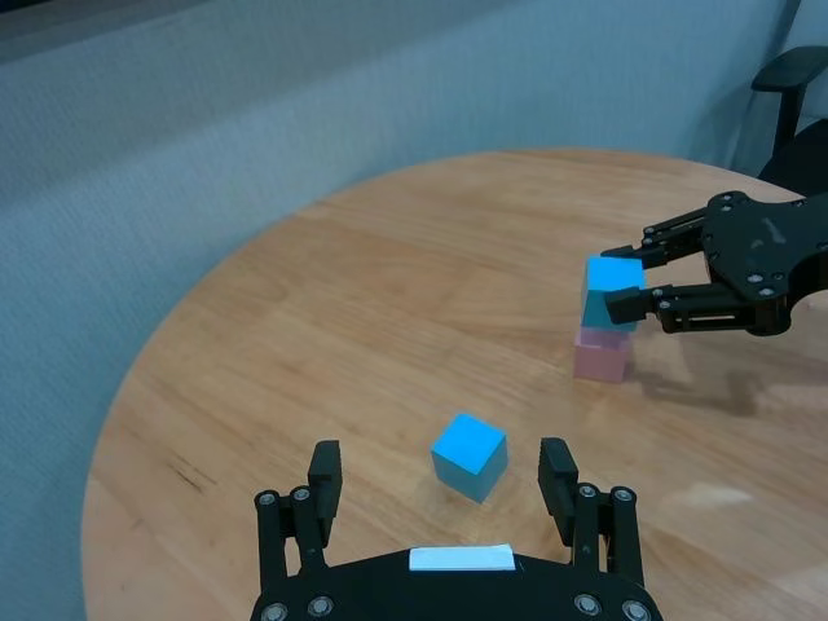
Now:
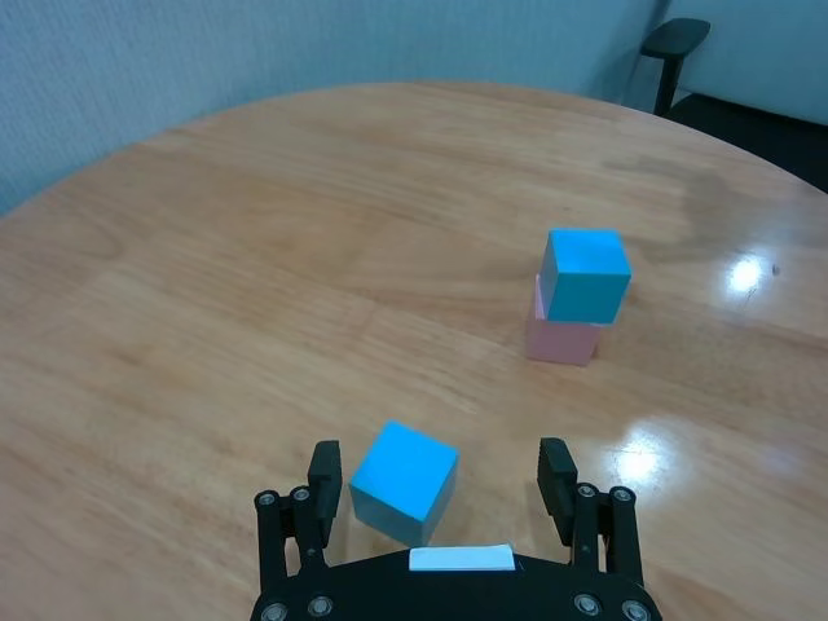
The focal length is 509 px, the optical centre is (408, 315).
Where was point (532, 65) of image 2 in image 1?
[630, 113]
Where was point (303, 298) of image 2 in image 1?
[409, 329]
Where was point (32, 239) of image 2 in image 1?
[228, 287]
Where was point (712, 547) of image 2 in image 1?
[699, 518]
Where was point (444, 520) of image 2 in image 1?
[498, 484]
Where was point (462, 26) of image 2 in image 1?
[556, 91]
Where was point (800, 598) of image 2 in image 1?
[764, 557]
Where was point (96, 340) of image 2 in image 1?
[270, 356]
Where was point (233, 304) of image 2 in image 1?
[360, 333]
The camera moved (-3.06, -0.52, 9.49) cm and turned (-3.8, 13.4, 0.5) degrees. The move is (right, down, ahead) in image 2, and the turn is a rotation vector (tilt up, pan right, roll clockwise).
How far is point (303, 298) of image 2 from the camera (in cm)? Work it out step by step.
Match in image 1: (409, 329)
Lens distortion: small
Without the rotation = (409, 329) rotated by (3.8, -13.4, -0.5) degrees = (288, 296)
Parallax in x = 288 - 303 = -15 px
Pixels from centre = 288 - 408 = -120 px
Depth = (focal length · move right - pixels from centre · move ahead) / parallax = (509 · (-3.06) - (-120) · 9.49) / (-15) = (-1557.54 - (-1138.8)) / (-15) = -418.74 / (-15) = 27.9 cm
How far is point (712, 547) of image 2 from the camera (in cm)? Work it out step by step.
Match in image 1: (699, 518)
Lens distortion: small
Without the rotation = (699, 518) rotated by (3.8, -13.4, -0.5) degrees = (554, 461)
Parallax in x = 554 - 712 = -158 px
Pixels from centre = 554 - 408 = 146 px
Depth = (focal length · move right - pixels from centre · move ahead) / parallax = (509 · (-3.06) - 146 · 9.49) / (-158) = (-1557.54 - 1385.54) / (-158) = -2943.08 / (-158) = 18.6 cm
